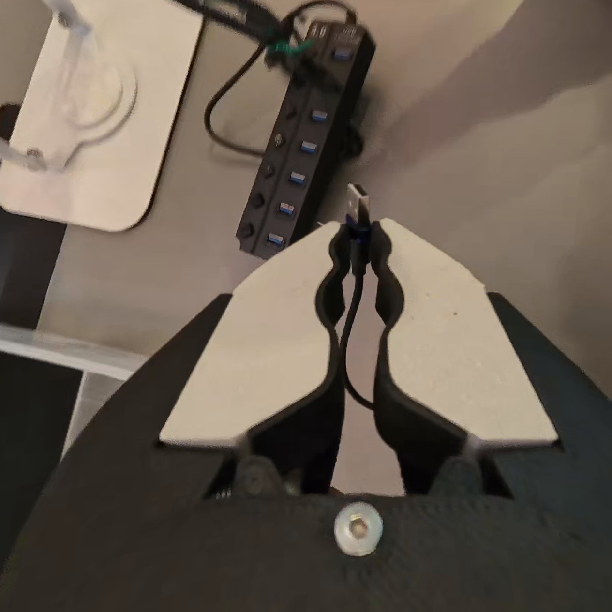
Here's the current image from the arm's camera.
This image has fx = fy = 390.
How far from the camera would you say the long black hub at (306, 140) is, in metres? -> 0.256 metres
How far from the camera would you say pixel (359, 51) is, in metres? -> 0.238 metres
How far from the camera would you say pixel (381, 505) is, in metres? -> 0.054 metres
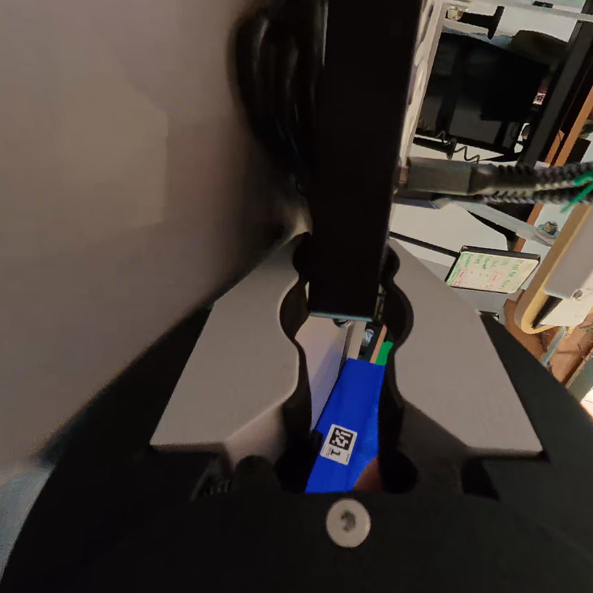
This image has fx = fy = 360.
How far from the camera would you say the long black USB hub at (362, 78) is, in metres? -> 0.080 metres
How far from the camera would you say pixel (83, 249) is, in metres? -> 0.065 metres
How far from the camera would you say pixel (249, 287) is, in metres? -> 0.105 metres
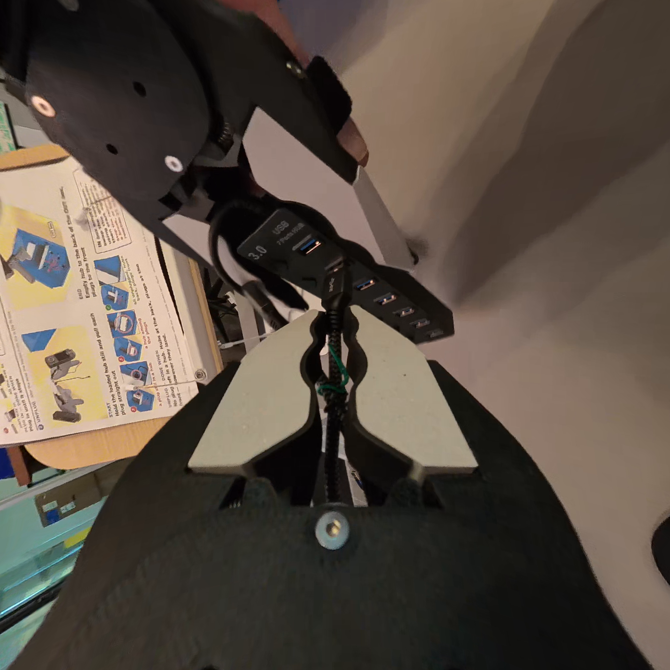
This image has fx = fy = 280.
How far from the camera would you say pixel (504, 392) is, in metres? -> 0.262 metres
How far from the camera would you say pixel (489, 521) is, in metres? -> 0.054 metres
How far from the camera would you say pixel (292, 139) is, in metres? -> 0.099 metres
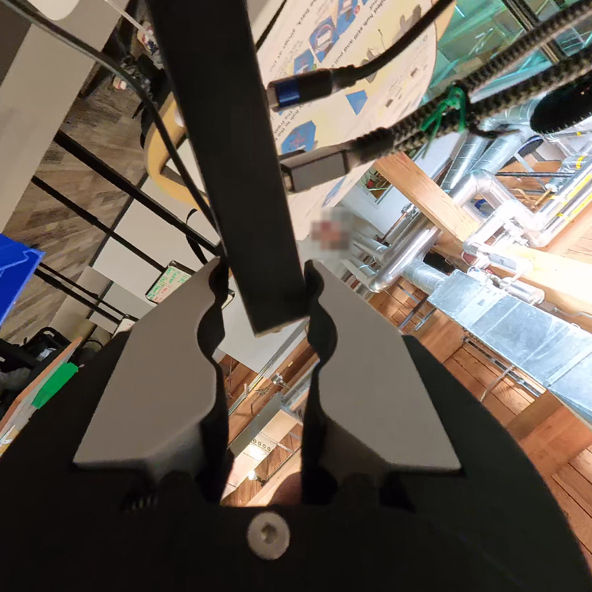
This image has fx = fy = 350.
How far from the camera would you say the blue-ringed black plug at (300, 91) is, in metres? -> 0.115 metres
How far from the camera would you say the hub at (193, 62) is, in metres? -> 0.081 metres
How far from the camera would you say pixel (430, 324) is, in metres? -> 3.334 metres
